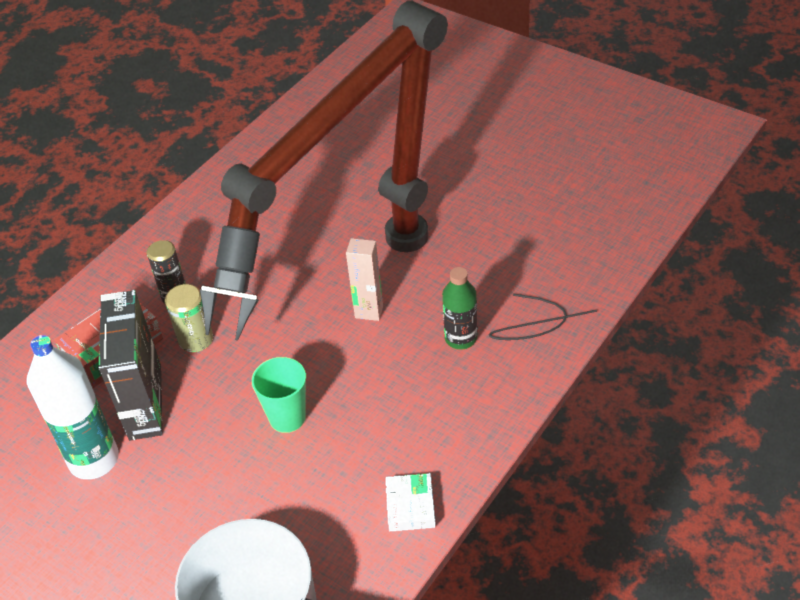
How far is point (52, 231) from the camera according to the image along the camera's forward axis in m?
3.620

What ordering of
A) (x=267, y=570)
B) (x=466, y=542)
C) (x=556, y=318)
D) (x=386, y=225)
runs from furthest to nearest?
(x=466, y=542) > (x=386, y=225) > (x=556, y=318) > (x=267, y=570)

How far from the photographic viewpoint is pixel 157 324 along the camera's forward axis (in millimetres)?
2133

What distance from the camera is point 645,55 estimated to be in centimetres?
402.8

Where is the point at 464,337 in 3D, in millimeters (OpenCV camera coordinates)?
(116, 68, 2081)

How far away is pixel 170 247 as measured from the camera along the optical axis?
2139mm

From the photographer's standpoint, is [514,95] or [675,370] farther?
[675,370]

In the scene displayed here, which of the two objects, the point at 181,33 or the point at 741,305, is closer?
the point at 741,305

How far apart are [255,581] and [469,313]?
0.590 m

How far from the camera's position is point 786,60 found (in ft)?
12.992

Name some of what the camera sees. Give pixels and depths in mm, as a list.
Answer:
- bottle (71, 410): 1831 mm
- cup (281, 385): 2014 mm

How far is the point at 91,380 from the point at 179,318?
0.198 meters

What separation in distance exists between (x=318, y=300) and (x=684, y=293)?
1445 millimetres

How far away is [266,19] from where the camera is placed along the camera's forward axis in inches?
169.97

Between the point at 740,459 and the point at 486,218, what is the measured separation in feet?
3.466

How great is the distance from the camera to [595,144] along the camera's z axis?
8.064ft

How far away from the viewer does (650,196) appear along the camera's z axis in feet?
7.683

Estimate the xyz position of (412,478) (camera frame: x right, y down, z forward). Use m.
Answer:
(0.021, 0.293, 1.896)
